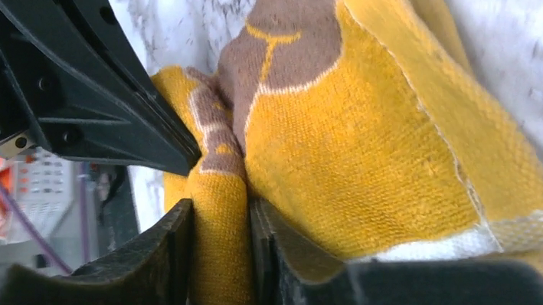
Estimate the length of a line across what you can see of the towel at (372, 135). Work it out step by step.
True size ≈ 10.9 cm
Endpoints: (196, 164), (508, 114)
Apparent size = sqrt((508 - 196)^2 + (164 - 114)^2) = 316 px
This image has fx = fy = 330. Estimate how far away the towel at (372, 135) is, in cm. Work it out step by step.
Distance from the camera = focal length * true size / apparent size = 330 * 10.9 / 316 = 11.4 cm
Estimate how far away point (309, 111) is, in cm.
12.0
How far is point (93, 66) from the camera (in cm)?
14.1
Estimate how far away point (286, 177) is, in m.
0.12
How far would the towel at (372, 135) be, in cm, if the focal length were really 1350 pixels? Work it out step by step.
Distance from the camera = focal length * true size / apparent size = 1350 * 10.9 / 316 = 46.6 cm
